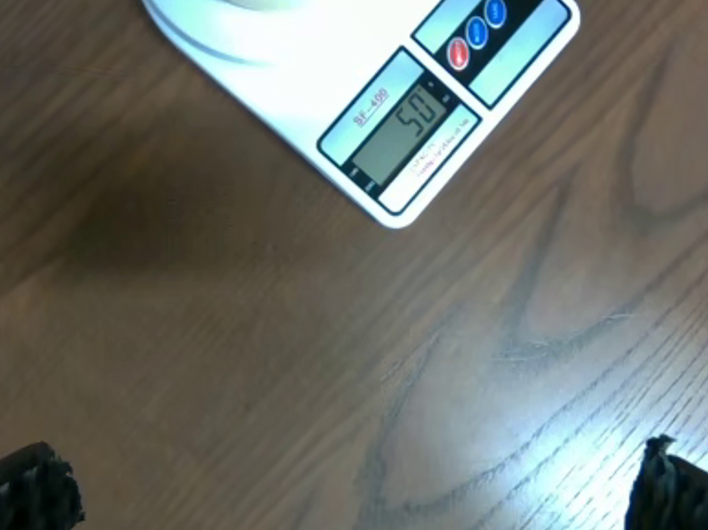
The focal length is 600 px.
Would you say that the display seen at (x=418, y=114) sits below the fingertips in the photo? no
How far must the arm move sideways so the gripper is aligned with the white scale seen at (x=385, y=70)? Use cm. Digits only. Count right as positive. +1.5
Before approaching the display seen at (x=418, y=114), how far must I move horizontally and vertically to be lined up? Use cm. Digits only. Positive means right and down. +3.2, -1.5
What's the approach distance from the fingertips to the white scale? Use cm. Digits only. 24.1
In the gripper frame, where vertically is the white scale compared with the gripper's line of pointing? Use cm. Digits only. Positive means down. -3.5
